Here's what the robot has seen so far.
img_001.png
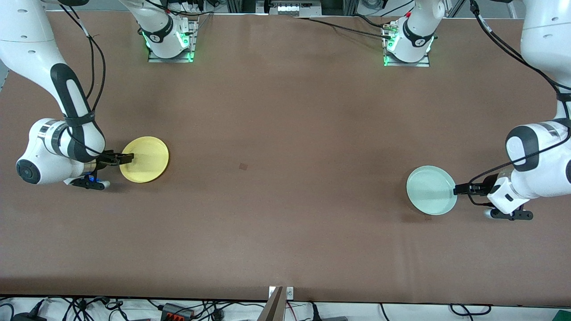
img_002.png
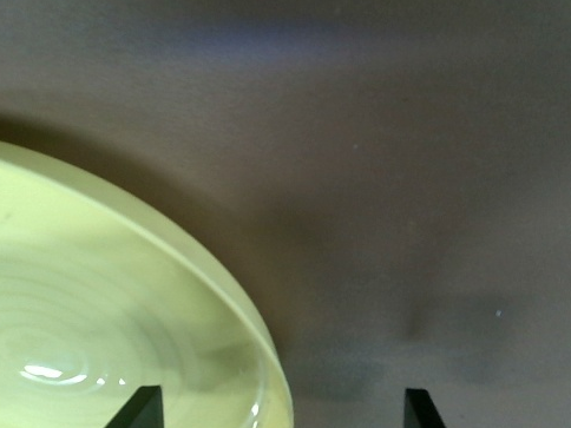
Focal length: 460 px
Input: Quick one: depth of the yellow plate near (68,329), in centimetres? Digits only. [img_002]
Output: 15.2
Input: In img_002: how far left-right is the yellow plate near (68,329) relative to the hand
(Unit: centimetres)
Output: 7.3 to the left
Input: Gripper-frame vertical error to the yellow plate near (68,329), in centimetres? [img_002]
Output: 3.0 up
